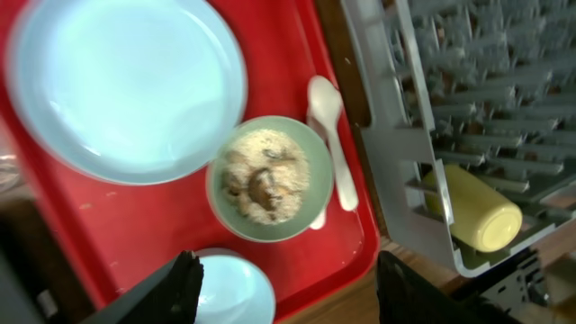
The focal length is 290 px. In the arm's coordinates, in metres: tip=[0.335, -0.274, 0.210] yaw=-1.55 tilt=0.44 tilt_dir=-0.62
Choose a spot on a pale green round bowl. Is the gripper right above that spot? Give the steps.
Pale green round bowl: at (256, 232)
Spot straight below the gripper: (230, 175)
Gap right in the image ≈ 0.023 m
Gap up in the image ≈ -0.055 m
Image right, in the arm's axes = (cos(yaw), sin(yaw)) = (cos(-1.55), sin(-1.55)) = (0.021, -1.000)
Image up, in the arm's axes = (-sin(yaw), cos(yaw)) = (1.000, 0.021)
Move = gap right × image right + gap up × image up = 0.023 × (0.021, -1.000) + (-0.055) × (1.000, 0.021) = (-0.055, -0.024) m
Target = tip + move = (0.335, -0.274) + (-0.055, -0.024) = (0.280, -0.298) m
Distance to move = √((-0.055)² + (-0.024)²) = 0.060 m
Lined up (within 0.02 m)? 0.060 ≥ 0.02, so no
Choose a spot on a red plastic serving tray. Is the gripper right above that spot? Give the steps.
Red plastic serving tray: at (124, 226)
Spot straight below the gripper: (230, 175)
Gap right in the image ≈ -0.103 m
Gap up in the image ≈ -0.050 m
Image right, in the arm's axes = (cos(yaw), sin(yaw)) = (cos(-1.55), sin(-1.55)) = (0.021, -1.000)
Image up, in the arm's axes = (-sin(yaw), cos(yaw)) = (1.000, 0.021)
Move = gap right × image right + gap up × image up = -0.103 × (0.021, -1.000) + (-0.050) × (1.000, 0.021) = (-0.052, 0.102) m
Target = tip + move = (0.335, -0.274) + (-0.052, 0.102) = (0.283, -0.172) m
Distance to move = √((-0.052)² + 0.102²) = 0.114 m
Lined up (within 0.02 m)? 0.114 ≥ 0.02, so no
